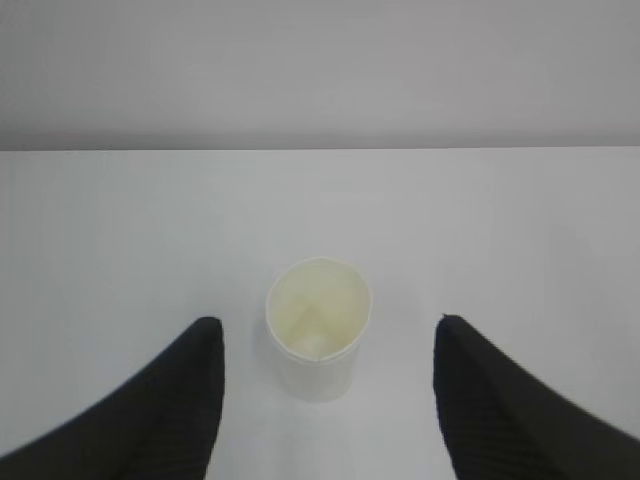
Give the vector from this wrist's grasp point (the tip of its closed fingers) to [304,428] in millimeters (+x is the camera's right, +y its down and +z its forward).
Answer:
(-13, 108, 216)

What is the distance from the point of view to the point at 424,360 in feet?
1.230

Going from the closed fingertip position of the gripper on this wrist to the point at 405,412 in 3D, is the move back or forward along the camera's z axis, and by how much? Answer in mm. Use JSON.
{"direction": "forward", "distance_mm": 226}

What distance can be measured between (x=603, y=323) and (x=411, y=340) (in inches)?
6.27

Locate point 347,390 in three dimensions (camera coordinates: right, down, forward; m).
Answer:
(0.020, 0.121, 0.357)

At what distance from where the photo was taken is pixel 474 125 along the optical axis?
56.2 centimetres

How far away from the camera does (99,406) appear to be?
81 mm

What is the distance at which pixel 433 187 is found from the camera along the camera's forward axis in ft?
1.677

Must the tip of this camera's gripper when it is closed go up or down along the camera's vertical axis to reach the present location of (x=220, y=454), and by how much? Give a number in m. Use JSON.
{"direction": "down", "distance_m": 0.119}

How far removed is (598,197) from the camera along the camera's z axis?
0.507 m

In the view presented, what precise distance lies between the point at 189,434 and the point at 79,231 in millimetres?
408

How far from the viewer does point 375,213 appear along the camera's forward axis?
482 millimetres

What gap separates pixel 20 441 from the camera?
323 mm

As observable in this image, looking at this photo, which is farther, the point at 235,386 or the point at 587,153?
the point at 587,153

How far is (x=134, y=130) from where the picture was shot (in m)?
0.553

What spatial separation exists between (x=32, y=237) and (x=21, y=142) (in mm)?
176

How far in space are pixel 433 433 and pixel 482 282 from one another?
144 millimetres

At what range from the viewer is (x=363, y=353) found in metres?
0.378

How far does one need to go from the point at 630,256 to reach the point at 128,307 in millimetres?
442

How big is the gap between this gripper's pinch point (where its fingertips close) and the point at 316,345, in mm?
263

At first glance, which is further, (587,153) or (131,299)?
(587,153)

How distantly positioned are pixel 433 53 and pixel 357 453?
1.202 feet

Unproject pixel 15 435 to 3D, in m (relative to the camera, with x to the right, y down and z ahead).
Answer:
(-0.201, 0.140, 0.327)

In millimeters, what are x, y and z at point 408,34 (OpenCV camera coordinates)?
(84, -179, 468)
